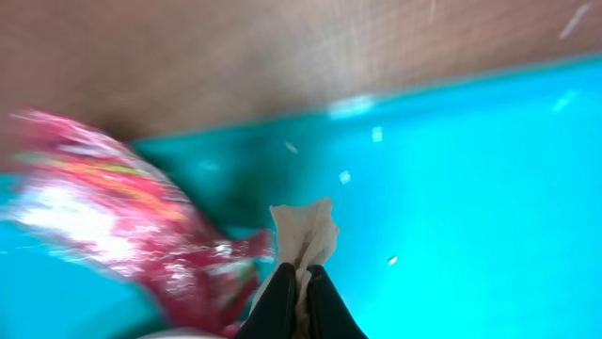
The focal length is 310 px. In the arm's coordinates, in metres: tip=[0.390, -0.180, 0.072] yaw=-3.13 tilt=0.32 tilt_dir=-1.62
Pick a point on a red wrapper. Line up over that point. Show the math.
Red wrapper: pixel (99, 202)
Where the gripper would land: (297, 212)
Offset right in the picture ≈ -0.095 m
Offset up in the picture ≈ 0.010 m
Picture right, in the arm's axes = (cos(yaw), sin(yaw)) = (cos(-3.13), sin(-3.13)) = (-1.000, -0.012)
Picture up, in the arm's axes = (-sin(yaw), cos(yaw)) = (0.012, -1.000)
Move = offset right * picture right + offset up * picture up = -0.095 * (-1.000, -0.012) + 0.010 * (0.012, -1.000) = (0.095, -0.009) m
Target = tip + move = (0.390, -0.180) + (0.095, -0.009) = (0.485, -0.189) m
Distance to move = sqrt(0.095^2 + (-0.009)^2) = 0.095 m
Lined up before the move (within 0.02 m)? 0.095 >= 0.02, so no
